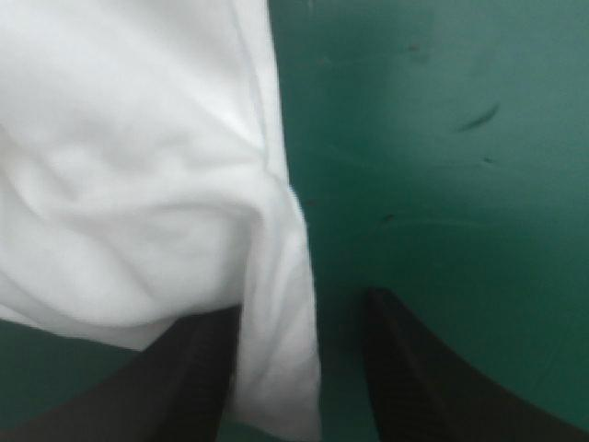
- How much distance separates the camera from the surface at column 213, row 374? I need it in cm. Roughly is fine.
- Around 10 centimetres.
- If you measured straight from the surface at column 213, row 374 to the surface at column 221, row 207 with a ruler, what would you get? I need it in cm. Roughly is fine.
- Around 4 centimetres.
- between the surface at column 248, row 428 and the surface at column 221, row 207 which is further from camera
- The surface at column 248, row 428.
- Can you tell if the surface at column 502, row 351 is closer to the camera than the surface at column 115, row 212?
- No.
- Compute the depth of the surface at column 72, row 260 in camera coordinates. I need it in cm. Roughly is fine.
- Around 9 centimetres.
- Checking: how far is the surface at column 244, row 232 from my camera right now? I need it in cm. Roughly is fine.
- Around 9 centimetres.
